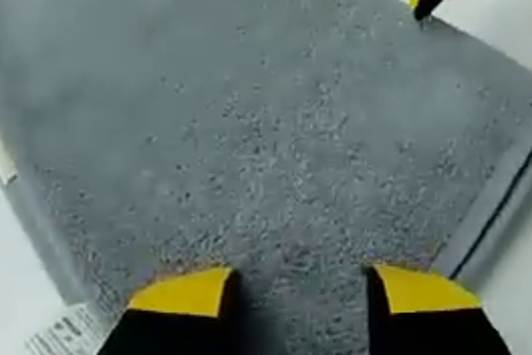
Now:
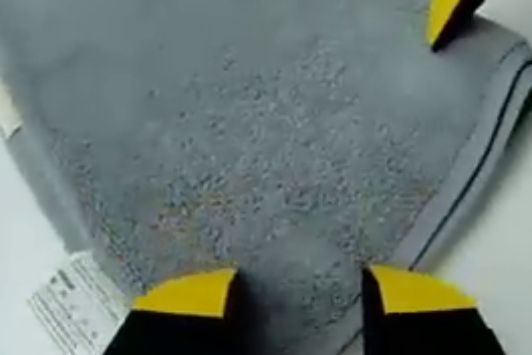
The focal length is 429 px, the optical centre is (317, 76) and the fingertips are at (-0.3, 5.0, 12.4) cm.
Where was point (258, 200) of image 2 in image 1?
[257, 261]
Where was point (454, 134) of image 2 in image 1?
[465, 187]
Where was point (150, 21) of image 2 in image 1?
[148, 55]
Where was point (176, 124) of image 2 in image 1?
[173, 175]
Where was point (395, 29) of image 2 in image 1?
[401, 68]
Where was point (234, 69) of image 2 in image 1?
[233, 116]
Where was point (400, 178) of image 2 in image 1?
[406, 236]
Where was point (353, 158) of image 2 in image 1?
[358, 216]
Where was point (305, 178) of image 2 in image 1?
[306, 237]
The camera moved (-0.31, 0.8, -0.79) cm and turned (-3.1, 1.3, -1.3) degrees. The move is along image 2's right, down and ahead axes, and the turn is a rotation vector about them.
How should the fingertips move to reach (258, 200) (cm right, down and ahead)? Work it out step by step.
Match in image 1: (257, 261)
Lens distortion: too large to triangulate
Depth: about 13.8 cm
Right of the camera = (x - centre x) * depth / focal length = (258 - 317) * 13.8 / 429 = -1.9 cm
Down from the camera = (y - centre y) * depth / focal length = (200 - 76) * 13.8 / 429 = 4.0 cm
Offset = (right, down, depth) - fingertips = (-1.9, 4.0, 13.8) - (-0.3, 5.0, 12.4) = (-1.6, -1.0, 1.4) cm
Between the fingers? maybe
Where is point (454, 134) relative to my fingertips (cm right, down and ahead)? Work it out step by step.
Match in image 1: (465, 187)
Lens distortion: too large to triangulate
Depth: about 15.3 cm
Right of the camera: about 5.1 cm
Down from the camera: about 2.1 cm
Offset = (right, down, depth) - fingertips = (5.1, 2.1, 15.3) - (-0.3, 5.0, 12.4) = (5.4, -2.9, 2.9) cm
Between the fingers? no
